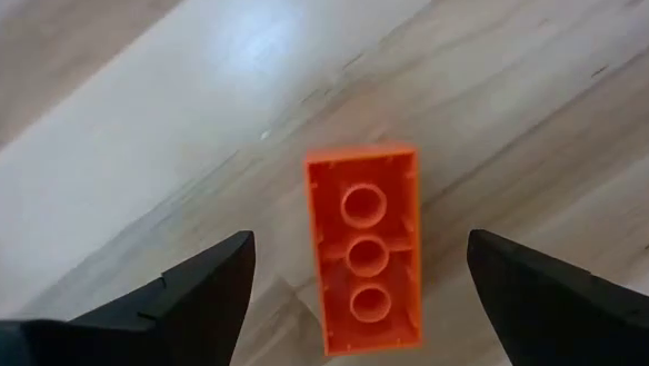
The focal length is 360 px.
Point 626,293 or point 241,223: which one is nearer the camera? Answer in a sentence. -> Point 626,293 is closer to the camera.
Point 575,240 or point 107,9: which one is nearer the camera? Answer in a sentence. -> Point 107,9 is closer to the camera.
depth of point 501,136
Tell me briefly. -> Maybe 12.4 cm.
Point 360,121 is how far from the camera? Tell me briefly. -> Looks like 12.0 cm.
How far back from the lens is point 50,27? Tell me briefly. -> Looks like 10.9 cm.
Give the 3D distance separating point 107,9 and point 575,240. Answer in a sentence. -> The distance is about 17.9 cm.
